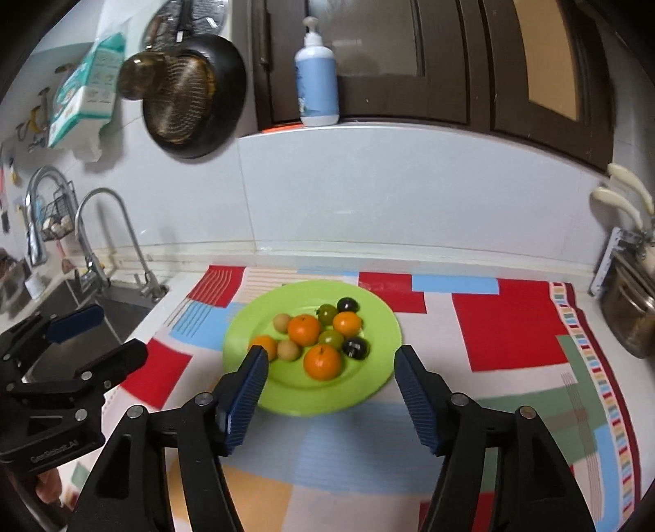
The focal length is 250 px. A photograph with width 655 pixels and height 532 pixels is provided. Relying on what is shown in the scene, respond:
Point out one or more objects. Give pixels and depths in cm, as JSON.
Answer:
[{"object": "green plate", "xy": [381, 323], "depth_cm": 31.0}, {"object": "desk", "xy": [512, 327], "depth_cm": 29.5}]

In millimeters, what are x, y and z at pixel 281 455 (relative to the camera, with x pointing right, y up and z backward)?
(-46, -162, -192)

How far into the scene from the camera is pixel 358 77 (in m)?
0.305

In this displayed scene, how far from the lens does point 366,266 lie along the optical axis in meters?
0.404

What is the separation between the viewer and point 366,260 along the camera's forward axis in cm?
40.1

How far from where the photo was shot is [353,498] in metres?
0.154

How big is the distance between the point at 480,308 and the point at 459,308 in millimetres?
35

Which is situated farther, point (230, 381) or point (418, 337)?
point (418, 337)

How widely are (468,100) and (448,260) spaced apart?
280 mm

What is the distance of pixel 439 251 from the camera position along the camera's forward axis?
381 mm

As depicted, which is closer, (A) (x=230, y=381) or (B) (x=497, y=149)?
(A) (x=230, y=381)

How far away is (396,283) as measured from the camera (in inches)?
15.20

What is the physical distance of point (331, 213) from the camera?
0.382m

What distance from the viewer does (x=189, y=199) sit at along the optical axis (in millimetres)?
404

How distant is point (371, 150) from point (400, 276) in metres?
0.199

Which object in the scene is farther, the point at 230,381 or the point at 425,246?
the point at 425,246

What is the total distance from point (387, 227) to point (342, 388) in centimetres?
25.0

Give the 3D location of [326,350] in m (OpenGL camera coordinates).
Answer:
(-0.005, -0.070, -0.252)
